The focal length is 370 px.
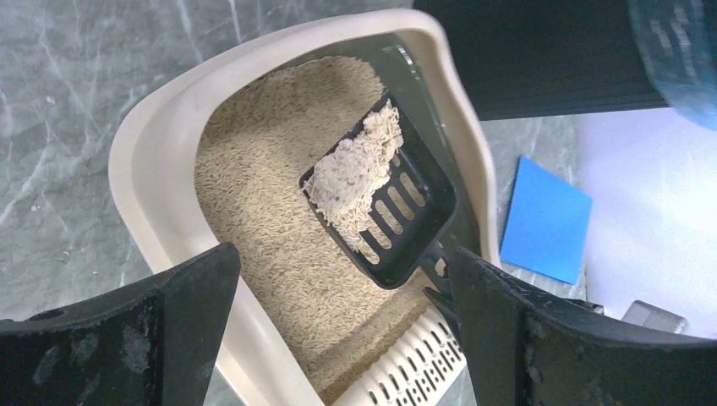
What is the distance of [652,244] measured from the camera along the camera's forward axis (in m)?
0.65

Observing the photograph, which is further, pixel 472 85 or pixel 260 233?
pixel 472 85

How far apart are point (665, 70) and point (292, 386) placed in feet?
1.07

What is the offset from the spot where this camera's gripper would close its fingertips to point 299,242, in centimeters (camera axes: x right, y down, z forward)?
(-4.5, 1.5, 17.4)

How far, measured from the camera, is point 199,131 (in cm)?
18.3

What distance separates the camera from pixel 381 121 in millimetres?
249

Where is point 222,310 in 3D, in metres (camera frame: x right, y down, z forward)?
(-0.048, 0.038, 0.129)

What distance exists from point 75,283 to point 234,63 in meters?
0.18

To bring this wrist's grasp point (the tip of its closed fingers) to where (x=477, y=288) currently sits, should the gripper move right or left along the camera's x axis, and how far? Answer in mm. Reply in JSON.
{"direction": "right", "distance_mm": 43}

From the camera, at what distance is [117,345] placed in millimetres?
74

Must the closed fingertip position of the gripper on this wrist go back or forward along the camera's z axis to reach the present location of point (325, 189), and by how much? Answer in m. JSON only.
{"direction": "forward", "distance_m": 0.075}

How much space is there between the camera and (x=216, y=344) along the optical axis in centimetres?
12.5

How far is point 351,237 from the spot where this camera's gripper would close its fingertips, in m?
0.11

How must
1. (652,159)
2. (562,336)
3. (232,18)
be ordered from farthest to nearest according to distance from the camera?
(652,159) → (232,18) → (562,336)

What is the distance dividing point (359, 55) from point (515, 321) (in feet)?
1.00

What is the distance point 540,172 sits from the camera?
0.57m

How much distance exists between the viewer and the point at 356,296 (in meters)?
0.36

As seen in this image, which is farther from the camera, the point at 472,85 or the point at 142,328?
the point at 472,85

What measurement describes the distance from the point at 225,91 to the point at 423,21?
0.15 metres

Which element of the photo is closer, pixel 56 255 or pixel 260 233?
pixel 56 255

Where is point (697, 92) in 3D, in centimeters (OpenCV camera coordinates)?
(23.3, -7.7, 24.8)

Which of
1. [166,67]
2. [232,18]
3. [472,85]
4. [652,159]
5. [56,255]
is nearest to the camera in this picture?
[56,255]

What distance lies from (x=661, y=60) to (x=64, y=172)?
0.41m

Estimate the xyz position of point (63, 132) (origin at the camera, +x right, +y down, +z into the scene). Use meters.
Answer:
(-0.193, -0.048, 0.238)

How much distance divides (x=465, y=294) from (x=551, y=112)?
312 mm

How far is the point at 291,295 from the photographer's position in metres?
0.32

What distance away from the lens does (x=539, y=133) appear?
1.901 feet
